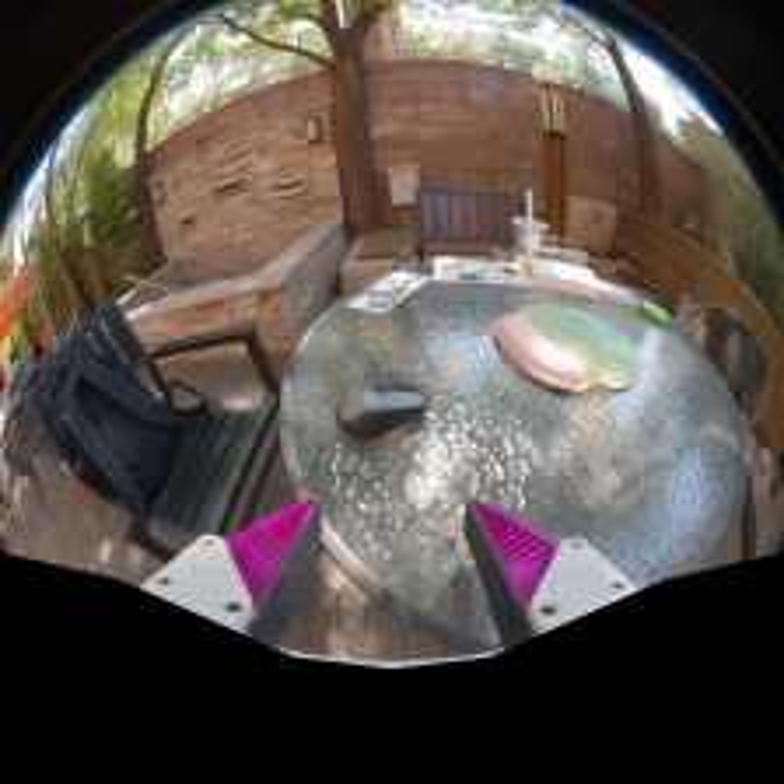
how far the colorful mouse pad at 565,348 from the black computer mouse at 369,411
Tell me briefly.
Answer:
Close to 29.8 cm.
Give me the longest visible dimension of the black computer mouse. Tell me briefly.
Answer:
Roughly 8.2 cm.
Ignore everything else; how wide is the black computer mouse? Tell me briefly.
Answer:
4.9 cm
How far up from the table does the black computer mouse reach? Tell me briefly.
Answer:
Its top is 3.5 cm up.
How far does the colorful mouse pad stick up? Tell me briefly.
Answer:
I'd say 2.5 cm.
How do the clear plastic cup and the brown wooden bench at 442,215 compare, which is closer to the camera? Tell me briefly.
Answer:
The nearer one is the clear plastic cup.
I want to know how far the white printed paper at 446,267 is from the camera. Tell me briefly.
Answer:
The camera is 64.5 cm from the white printed paper at 446,267.
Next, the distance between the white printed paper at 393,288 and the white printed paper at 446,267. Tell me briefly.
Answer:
They're about 16.2 cm apart.
